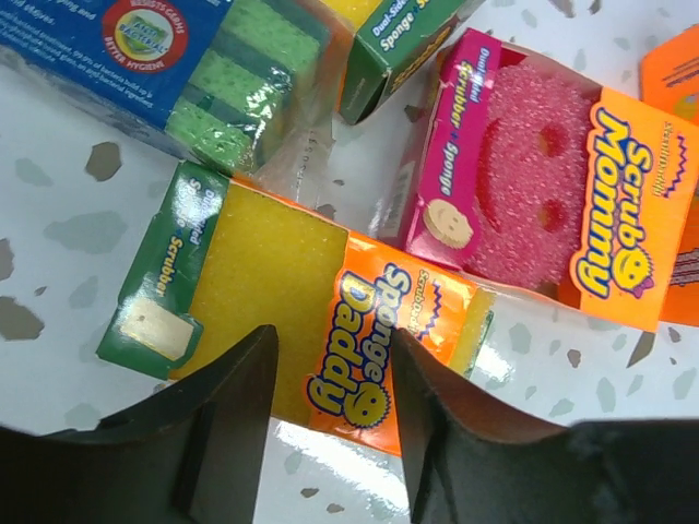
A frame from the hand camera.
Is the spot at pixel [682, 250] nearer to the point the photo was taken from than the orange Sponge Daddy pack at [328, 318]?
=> No
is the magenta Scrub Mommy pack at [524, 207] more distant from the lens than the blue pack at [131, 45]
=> Yes
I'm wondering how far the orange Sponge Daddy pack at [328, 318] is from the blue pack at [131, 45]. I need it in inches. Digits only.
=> 4.2
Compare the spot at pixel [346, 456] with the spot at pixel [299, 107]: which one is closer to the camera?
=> spot at pixel [299, 107]
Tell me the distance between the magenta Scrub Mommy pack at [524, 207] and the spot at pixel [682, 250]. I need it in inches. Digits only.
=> 3.8
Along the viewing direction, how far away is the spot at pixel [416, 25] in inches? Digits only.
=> 6.0
